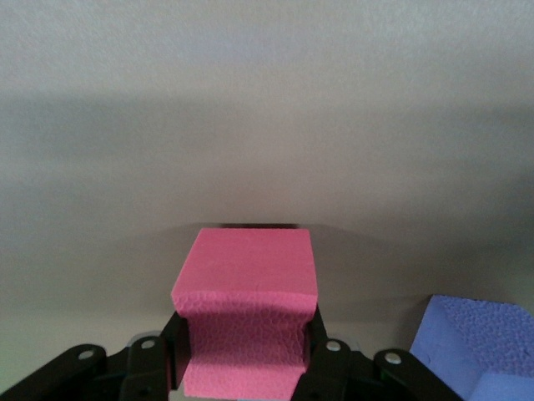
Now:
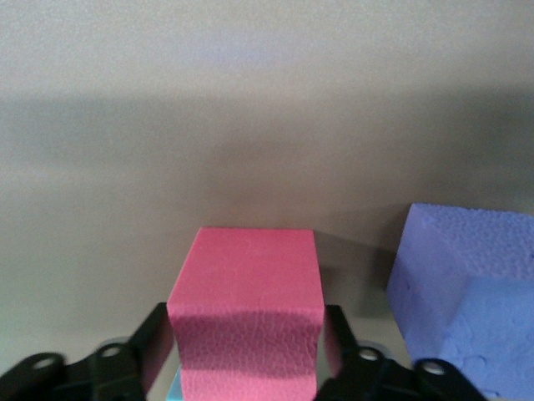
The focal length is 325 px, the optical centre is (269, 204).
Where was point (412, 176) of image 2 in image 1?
[435, 277]
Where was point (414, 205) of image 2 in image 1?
[434, 296]
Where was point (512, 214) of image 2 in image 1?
[508, 305]
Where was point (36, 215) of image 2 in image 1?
[132, 293]
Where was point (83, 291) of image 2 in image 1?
hidden
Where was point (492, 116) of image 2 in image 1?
[495, 240]
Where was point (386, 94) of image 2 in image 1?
[420, 223]
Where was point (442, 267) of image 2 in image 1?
[460, 356]
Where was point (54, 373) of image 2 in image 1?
on the gripper
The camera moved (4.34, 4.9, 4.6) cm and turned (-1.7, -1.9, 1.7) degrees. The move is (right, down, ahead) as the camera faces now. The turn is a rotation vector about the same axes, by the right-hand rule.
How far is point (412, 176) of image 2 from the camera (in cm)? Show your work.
In image 1: (435, 277)
Lens distortion: small
Corrected for the turn = (435, 277) rotated by (1.7, 1.9, -1.7) degrees = (450, 263)
Shift in y = 263 - 176 = 87 px
Pixels from centre = 263 - 204 = 59 px
Depth = (focal length * move down - pixels from centre * move ahead) / shift = (325 * 4.9 - 59 * 4.6) / 87 = (1592.5 - 271.4) / 87 = 1321.1 / 87 = 15.2 cm
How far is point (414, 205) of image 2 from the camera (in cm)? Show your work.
In image 1: (434, 296)
Lens distortion: small
Corrected for the turn = (434, 296) rotated by (1.7, 1.9, -1.7) degrees = (449, 282)
Shift in y = 282 - 205 = 77 px
Pixels from centre = 282 - 204 = 78 px
Depth = (focal length * move down - pixels from centre * move ahead) / shift = (325 * 4.9 - 78 * 4.6) / 77 = (1592.5 - 358.8) / 77 = 1233.7 / 77 = 16.0 cm
